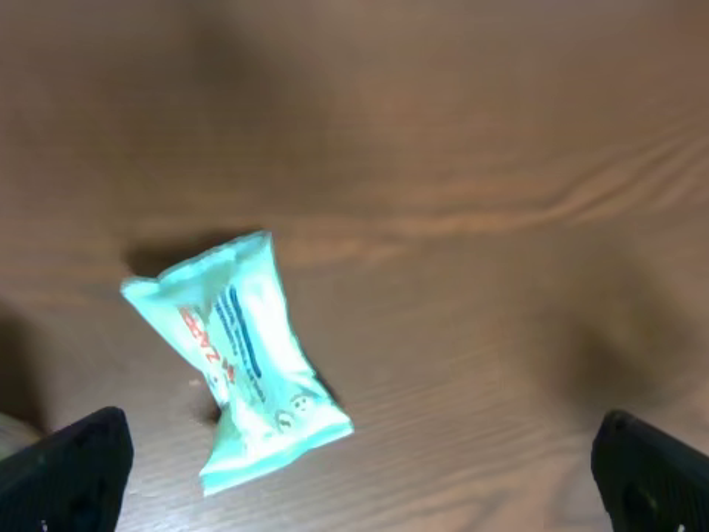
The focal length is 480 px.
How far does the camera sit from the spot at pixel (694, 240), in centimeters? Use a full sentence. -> The z-distance from the camera to the spot at pixel (694, 240) is 42.7 cm.
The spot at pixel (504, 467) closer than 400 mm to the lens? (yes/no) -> yes
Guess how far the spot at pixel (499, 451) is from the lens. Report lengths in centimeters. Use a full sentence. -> The spot at pixel (499, 451) appears at a camera distance of 32.9 cm.
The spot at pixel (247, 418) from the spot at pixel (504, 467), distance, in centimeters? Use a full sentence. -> distance from the spot at pixel (247, 418) to the spot at pixel (504, 467) is roughly 18.7 cm
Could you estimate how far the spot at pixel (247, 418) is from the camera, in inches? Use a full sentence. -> The camera is separated from the spot at pixel (247, 418) by 10.0 in.
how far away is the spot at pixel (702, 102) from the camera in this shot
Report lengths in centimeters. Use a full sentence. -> In camera coordinates, the spot at pixel (702, 102) has a depth of 45.0 cm.
